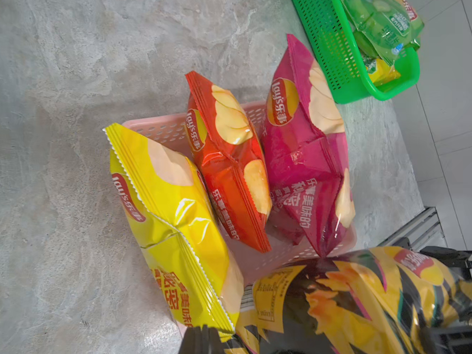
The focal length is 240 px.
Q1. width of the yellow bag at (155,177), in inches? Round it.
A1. 3

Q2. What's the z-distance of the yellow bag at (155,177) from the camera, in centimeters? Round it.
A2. 16

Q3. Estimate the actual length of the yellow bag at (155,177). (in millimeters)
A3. 152

